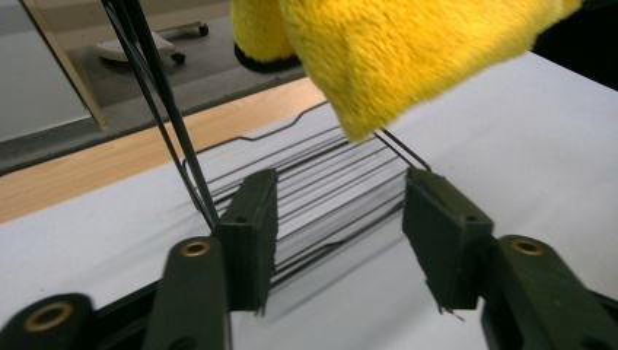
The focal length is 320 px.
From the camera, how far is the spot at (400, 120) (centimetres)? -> Around 42.1 centimetres
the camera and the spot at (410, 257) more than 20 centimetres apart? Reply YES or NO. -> YES
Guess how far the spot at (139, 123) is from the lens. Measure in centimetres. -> Around 133.5 centimetres
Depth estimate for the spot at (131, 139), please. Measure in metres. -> Around 0.404 metres
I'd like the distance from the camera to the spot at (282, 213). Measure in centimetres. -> Around 31.4 centimetres
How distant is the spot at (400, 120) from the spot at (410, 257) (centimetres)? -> Around 20.2 centimetres
